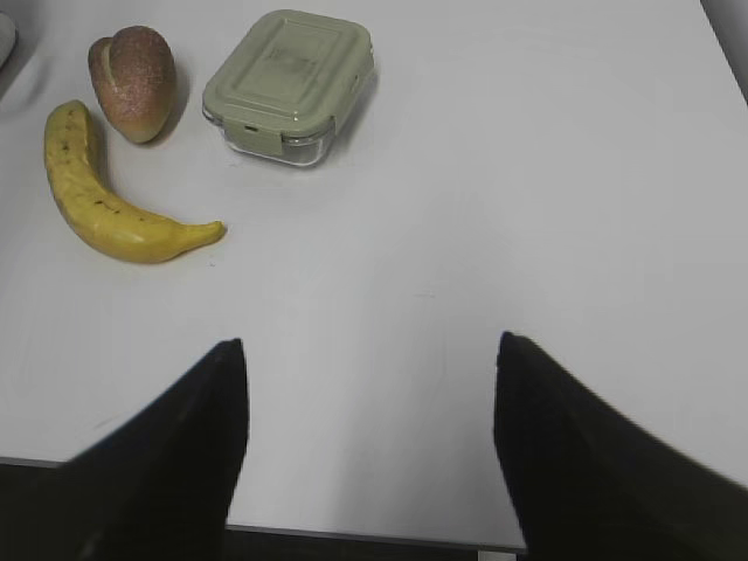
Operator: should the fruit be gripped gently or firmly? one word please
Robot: gently
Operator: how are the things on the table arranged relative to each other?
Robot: the bread roll sits between the banana and the green-lidded container on the white table.
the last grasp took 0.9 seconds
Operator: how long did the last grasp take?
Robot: the last grasp took 0.9 seconds.
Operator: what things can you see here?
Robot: there's a banana, a bread roll and a clear container with a green lid on a white table, plus part of something at the top left corner.
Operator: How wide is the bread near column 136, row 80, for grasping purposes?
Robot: 0.063 m wide.
